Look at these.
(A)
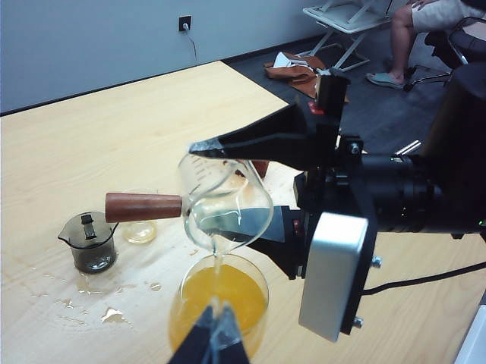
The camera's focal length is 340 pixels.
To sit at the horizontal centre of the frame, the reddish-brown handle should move right.
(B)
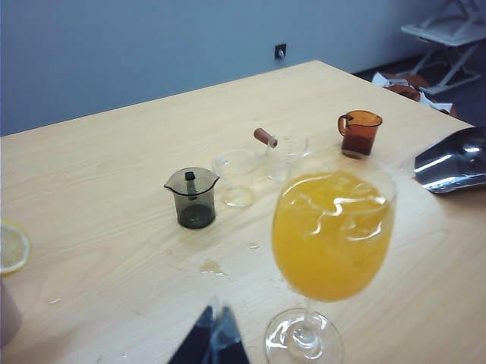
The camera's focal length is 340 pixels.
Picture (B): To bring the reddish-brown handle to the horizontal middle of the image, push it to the left.
